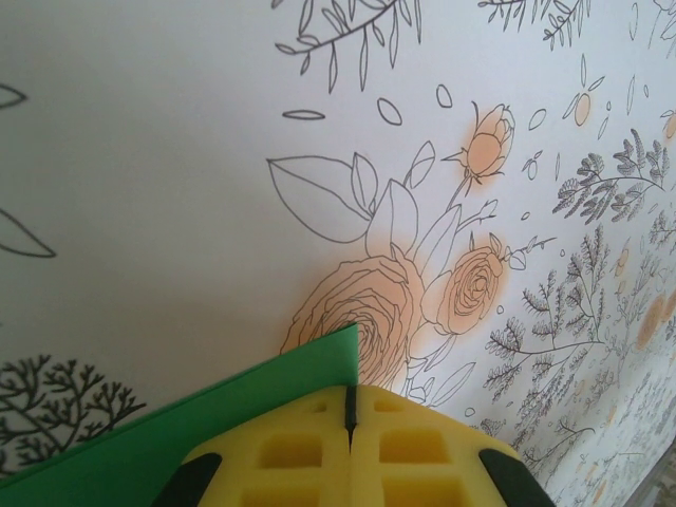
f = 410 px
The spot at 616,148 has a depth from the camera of 147 millimeters.
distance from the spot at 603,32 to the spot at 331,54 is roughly 97 millimeters
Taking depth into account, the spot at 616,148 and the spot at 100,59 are 162 millimeters apart.
